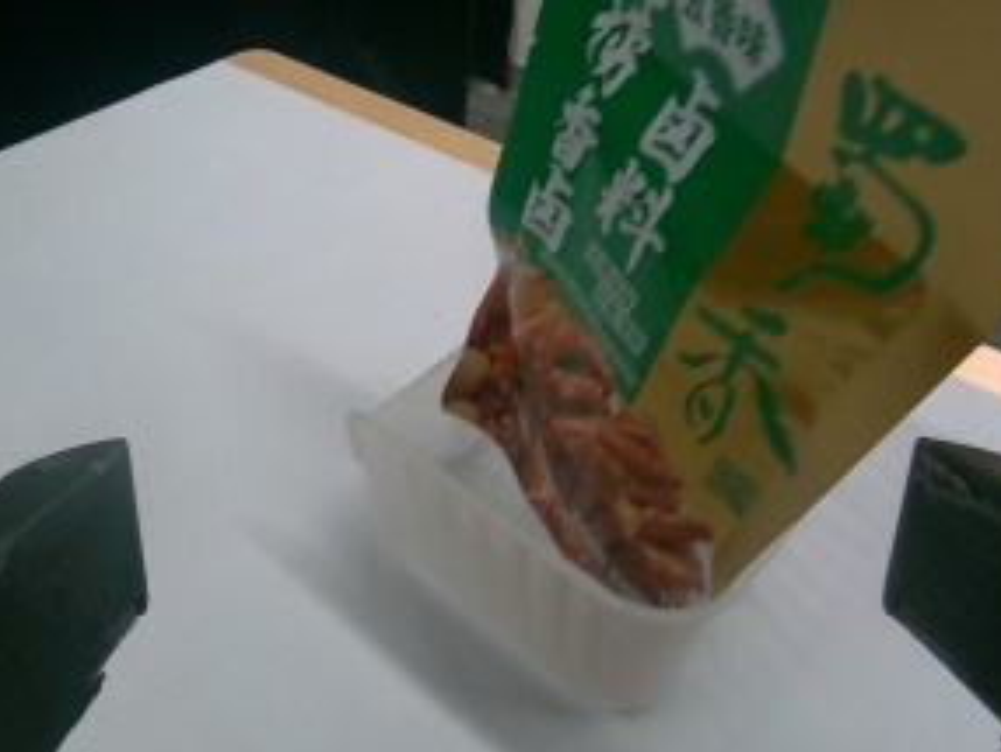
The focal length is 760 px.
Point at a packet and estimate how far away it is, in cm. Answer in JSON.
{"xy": [796, 176], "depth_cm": 16.0}
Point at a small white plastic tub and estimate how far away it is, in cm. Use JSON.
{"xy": [600, 641], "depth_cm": 23.1}
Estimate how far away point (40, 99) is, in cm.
97.7
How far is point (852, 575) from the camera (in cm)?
30.1
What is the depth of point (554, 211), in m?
0.239
